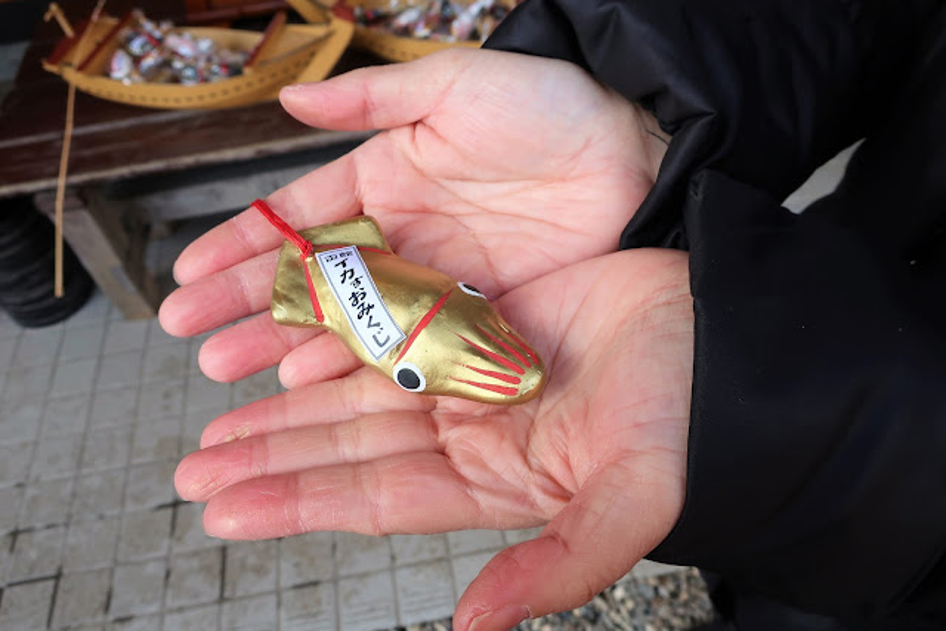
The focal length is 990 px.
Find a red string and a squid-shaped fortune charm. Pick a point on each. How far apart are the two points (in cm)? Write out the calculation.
Red string: pixel (302, 251), depth ≈ 32.5 cm
Squid-shaped fortune charm: pixel (401, 315), depth ≈ 30.7 cm
Gap across the image ≈ 4.0 cm
Depth gap = 32.5 − 30.7 = 1.8 cm
Distance = √(gap across the image² + depth gap²) = √(4.0² + 1.8²) = 4.4 cm
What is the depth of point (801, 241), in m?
0.278
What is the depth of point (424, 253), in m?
0.359
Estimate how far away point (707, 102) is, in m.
0.307
